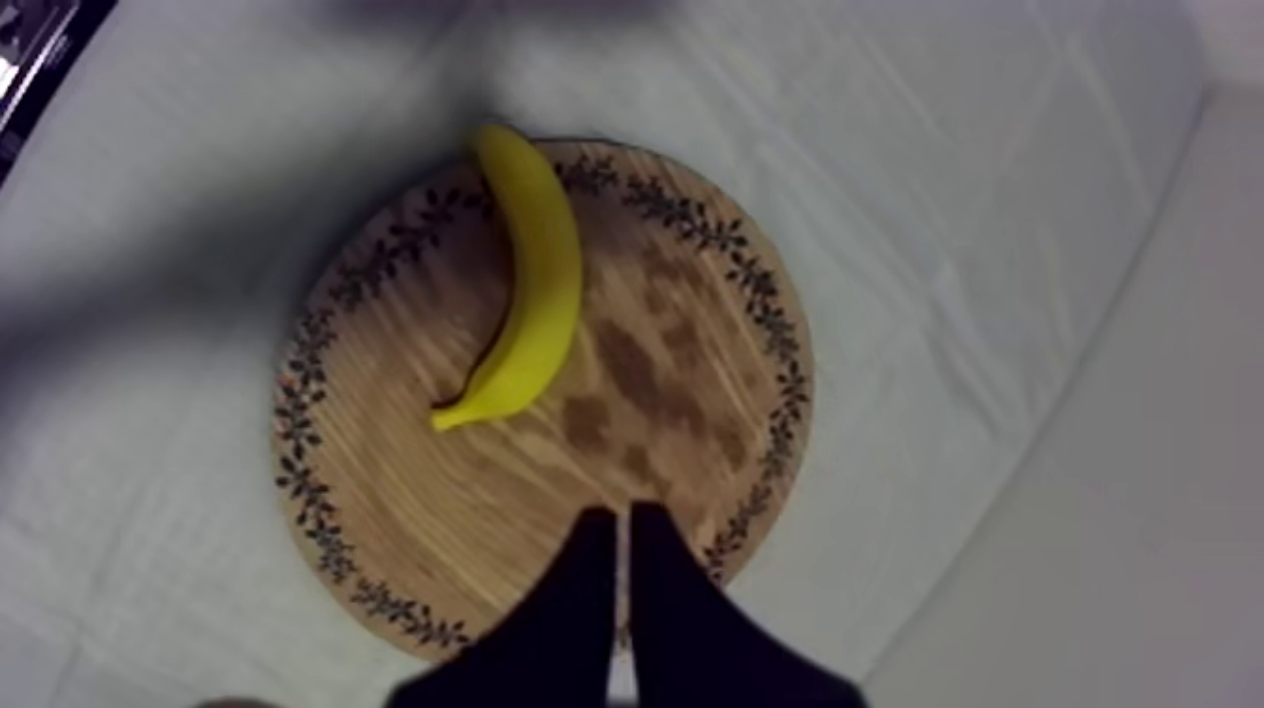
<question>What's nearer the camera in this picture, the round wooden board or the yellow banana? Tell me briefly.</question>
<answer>the yellow banana</answer>
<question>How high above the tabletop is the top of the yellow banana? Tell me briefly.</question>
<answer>Its top is 4.0 cm up.</answer>
